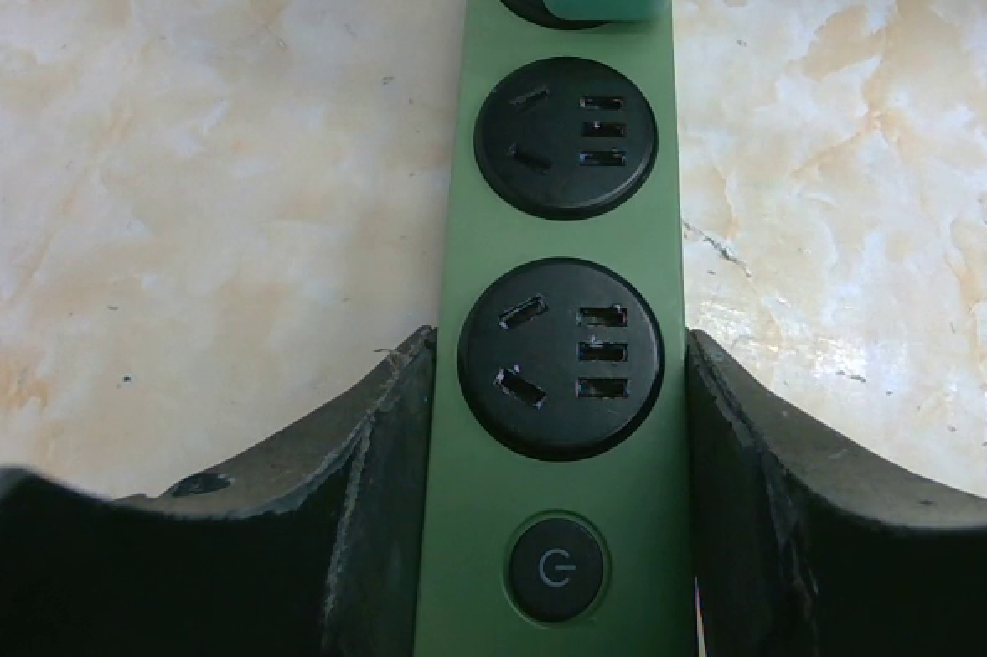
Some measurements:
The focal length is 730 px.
How far am I from the dark green power strip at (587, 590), measured at the fingertips? about 4.9 centimeters
What's the straight-line gap from fingertip to the plug at (562, 346)? about 2.2 centimeters
